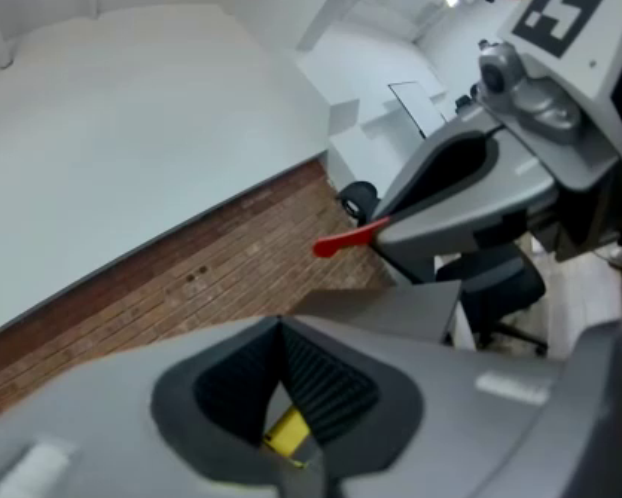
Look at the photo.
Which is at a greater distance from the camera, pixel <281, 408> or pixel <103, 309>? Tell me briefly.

Pixel <103, 309>, by depth.

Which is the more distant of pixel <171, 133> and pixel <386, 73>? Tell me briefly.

Probably pixel <386, 73>.

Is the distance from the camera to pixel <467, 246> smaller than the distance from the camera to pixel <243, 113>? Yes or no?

Yes.

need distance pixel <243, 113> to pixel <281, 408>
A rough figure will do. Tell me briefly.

They're about 128 cm apart.

